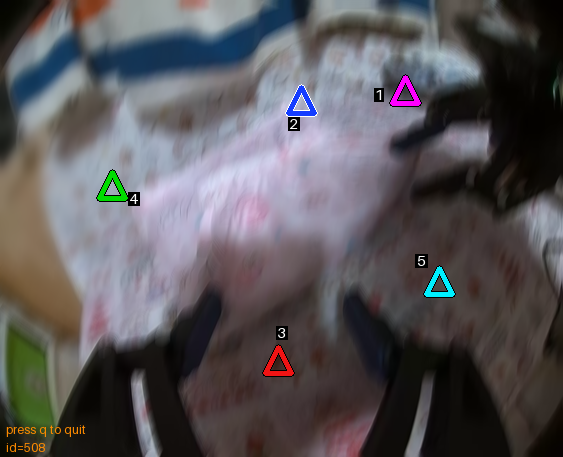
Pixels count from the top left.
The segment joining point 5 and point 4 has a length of 19 in.
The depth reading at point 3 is 4 in.
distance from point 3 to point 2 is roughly 17 in
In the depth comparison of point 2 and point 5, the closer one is point 5.
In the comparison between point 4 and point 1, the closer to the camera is point 4.
